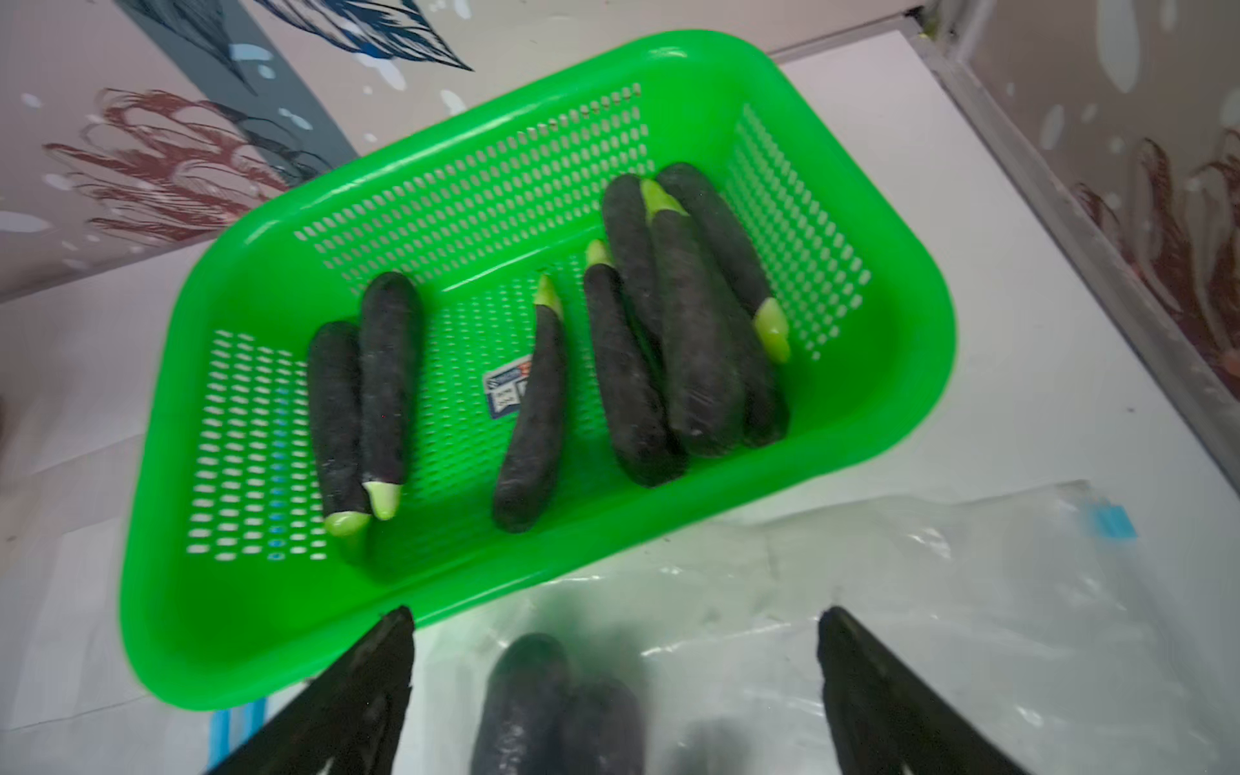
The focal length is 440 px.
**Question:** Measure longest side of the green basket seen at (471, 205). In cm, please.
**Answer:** About 37.3 centimetres

